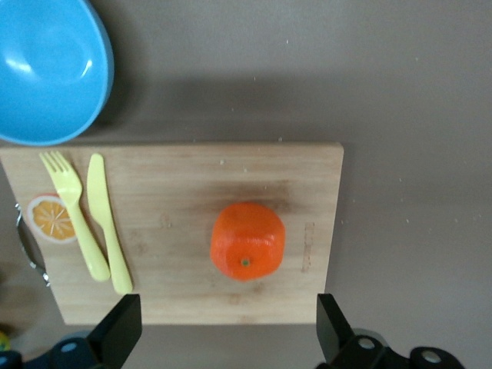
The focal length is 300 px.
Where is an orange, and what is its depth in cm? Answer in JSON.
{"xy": [248, 241], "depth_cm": 26.1}
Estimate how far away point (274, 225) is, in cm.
27.6
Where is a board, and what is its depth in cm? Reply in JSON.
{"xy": [177, 201], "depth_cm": 30.4}
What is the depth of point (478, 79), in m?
0.271
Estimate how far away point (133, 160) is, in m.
0.285
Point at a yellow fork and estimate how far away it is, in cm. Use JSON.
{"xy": [73, 207], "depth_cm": 29.8}
